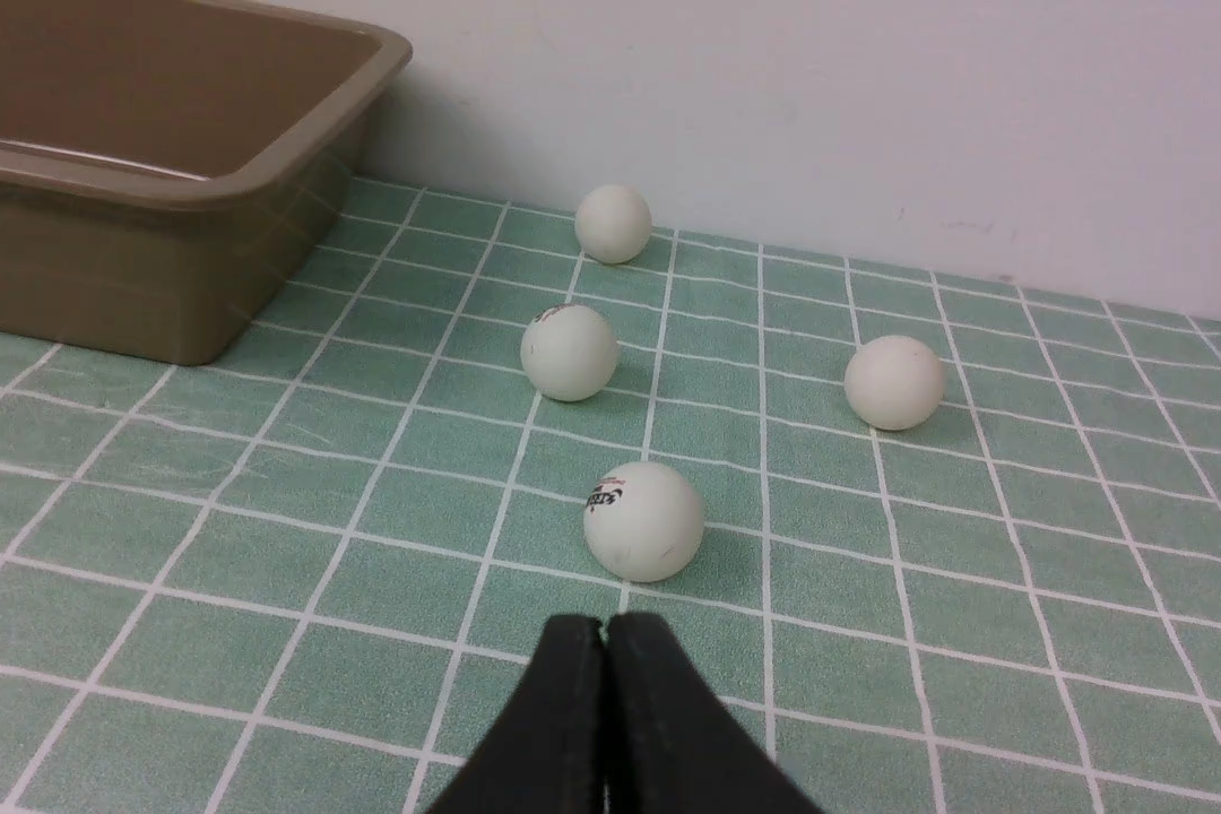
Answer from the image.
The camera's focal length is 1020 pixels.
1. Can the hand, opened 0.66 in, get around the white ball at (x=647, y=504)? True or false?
False
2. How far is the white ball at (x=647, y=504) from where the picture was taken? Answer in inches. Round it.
13
